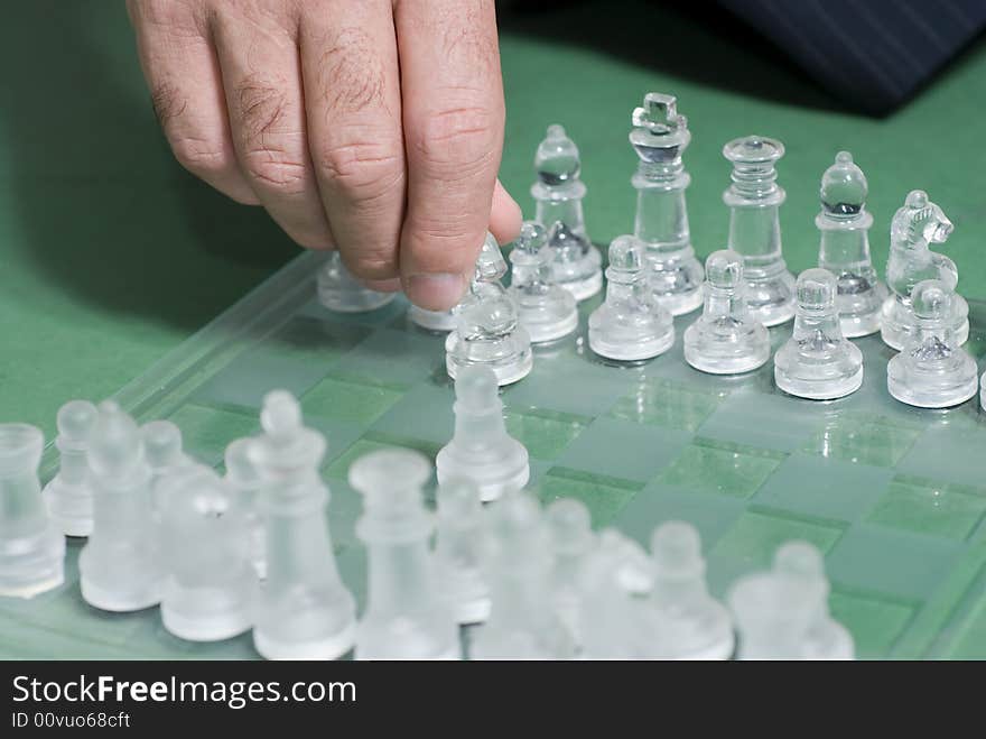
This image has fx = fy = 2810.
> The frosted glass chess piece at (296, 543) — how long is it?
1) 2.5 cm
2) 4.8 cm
2) 4.8 cm
